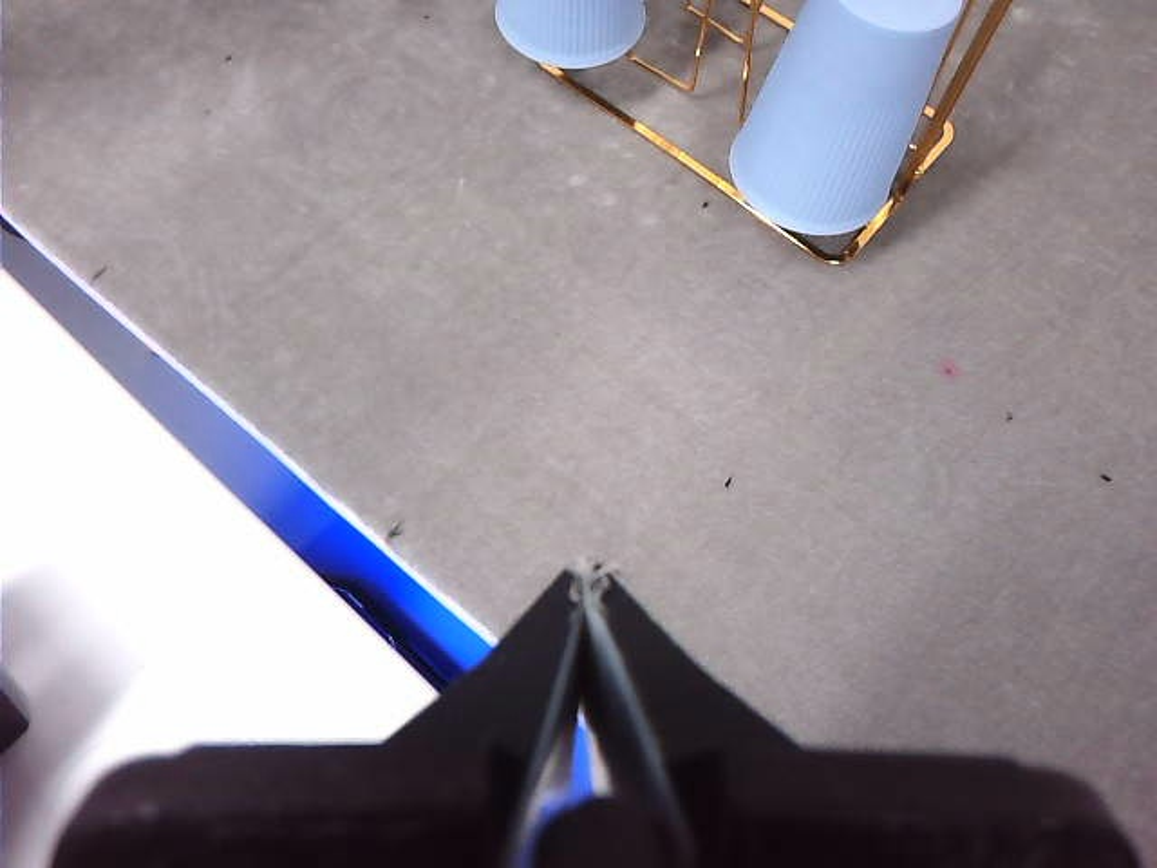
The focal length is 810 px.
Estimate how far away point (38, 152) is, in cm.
45.2
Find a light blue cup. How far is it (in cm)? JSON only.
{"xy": [821, 143], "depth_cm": 35.9}
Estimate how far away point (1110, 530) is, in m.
0.388
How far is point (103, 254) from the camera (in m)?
0.429
